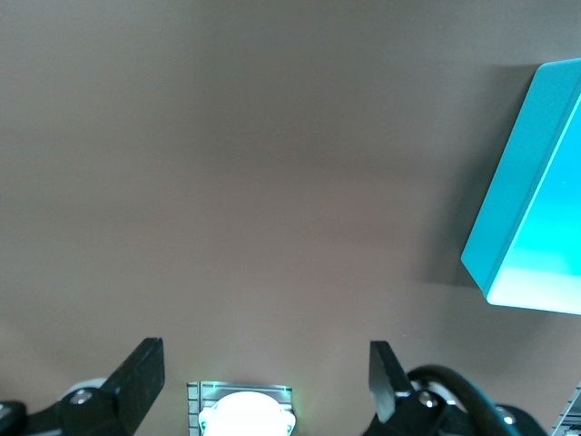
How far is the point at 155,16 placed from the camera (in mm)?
414

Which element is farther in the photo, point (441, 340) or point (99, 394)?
point (441, 340)

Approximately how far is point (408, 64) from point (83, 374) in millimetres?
742

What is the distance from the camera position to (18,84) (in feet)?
1.437

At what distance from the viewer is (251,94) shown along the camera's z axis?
0.454m

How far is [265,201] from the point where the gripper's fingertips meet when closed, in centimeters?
36.2

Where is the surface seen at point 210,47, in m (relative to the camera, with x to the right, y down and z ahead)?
(-0.102, -0.212, 0.430)

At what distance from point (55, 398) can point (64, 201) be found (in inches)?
16.30

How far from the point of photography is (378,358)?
132mm

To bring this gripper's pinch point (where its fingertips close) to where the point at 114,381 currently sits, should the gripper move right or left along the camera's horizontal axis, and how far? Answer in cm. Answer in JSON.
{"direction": "left", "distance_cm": 4.8}

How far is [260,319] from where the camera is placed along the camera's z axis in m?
0.600

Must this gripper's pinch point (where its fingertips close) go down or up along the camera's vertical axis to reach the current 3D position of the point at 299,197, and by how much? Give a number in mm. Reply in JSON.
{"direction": "up", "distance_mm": 92}

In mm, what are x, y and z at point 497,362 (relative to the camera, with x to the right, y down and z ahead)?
(390, 274, 665)

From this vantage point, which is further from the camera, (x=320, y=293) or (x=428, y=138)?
(x=320, y=293)

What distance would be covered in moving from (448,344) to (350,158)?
404mm

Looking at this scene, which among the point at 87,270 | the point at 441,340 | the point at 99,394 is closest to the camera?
the point at 99,394

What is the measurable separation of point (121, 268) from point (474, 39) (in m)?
0.594

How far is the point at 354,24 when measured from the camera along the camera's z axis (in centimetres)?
42.6

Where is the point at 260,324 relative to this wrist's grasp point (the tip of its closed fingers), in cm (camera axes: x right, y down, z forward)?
(-4.4, 12.1, 44.1)

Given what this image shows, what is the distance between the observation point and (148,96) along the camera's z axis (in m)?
0.450

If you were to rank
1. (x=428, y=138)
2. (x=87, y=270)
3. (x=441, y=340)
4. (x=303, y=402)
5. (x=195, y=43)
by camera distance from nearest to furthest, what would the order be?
(x=195, y=43) → (x=428, y=138) → (x=87, y=270) → (x=441, y=340) → (x=303, y=402)

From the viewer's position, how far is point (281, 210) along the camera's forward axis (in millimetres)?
521

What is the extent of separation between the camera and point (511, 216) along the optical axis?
1.489ft

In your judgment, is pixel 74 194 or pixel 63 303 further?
pixel 63 303

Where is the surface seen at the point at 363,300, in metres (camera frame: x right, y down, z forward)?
(0.120, 0.136, 0.593)

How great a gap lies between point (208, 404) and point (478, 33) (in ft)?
2.477

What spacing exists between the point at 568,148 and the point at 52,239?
0.771m
